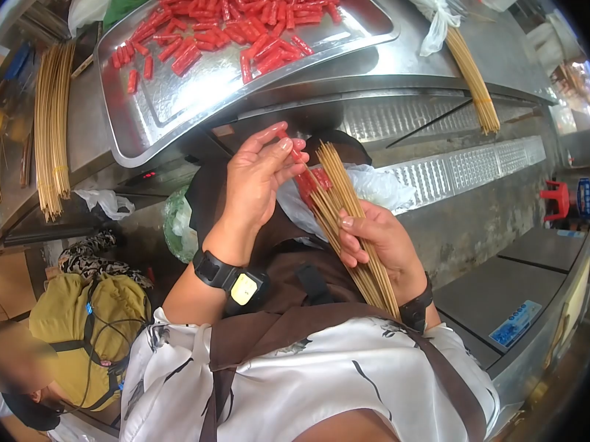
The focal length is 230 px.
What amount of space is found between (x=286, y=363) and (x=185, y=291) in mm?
167

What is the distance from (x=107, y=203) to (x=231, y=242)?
401 millimetres

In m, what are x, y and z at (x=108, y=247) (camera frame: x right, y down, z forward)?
(-0.912, 0.140, 0.835)

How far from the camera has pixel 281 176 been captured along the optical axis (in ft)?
0.951

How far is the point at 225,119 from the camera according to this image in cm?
30.4

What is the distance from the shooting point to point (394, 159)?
3.405ft

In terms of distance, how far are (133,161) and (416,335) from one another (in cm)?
35.8

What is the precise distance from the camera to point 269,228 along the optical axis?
36.5 cm

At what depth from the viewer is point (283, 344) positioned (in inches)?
7.14

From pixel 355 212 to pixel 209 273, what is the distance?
0.191 m

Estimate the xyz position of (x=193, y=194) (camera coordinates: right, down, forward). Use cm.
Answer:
(-24.4, -6.3, 50.9)

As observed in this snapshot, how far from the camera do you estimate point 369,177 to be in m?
0.362

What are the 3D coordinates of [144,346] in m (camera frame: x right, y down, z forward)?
(-0.169, 0.148, 0.190)

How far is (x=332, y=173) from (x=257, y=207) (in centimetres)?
10.0

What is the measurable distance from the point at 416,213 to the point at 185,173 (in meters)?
1.080

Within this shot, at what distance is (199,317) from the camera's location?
0.253 meters

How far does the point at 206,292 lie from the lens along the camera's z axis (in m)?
0.263

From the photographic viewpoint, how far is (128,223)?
0.973 meters
